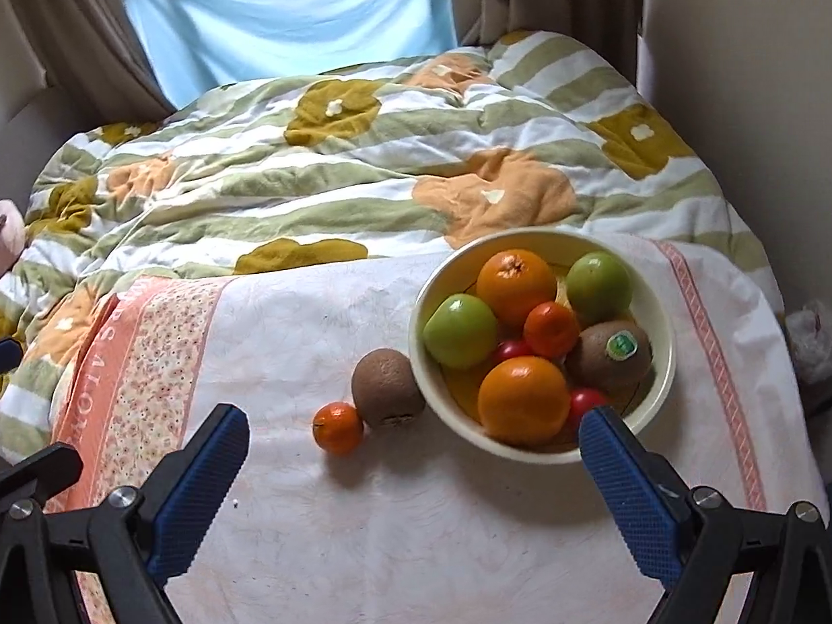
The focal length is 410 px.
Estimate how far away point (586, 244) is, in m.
0.325
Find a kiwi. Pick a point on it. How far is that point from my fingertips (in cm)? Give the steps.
Where the fingertips would meet: at (414, 408), depth ~ 12.9 cm
Kiwi: at (386, 394), depth ~ 26.7 cm
Ahead = object depth - fingertip depth = 26.7 - 12.9 = 13.8 cm
Right of the fingertips ~ -1.8 cm
Down from the fingertips ~ 2.9 cm
Straight-line distance = sqrt(ahead**2 + right**2 + down**2) = sqrt(13.8**2 + (-1.8)**2 + 2.9**2) = 14.2 cm
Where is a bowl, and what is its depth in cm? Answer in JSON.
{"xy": [554, 245], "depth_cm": 33.9}
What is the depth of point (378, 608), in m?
0.210
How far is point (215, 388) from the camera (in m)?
0.333
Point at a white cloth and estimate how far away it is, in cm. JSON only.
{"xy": [416, 570], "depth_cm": 22.4}
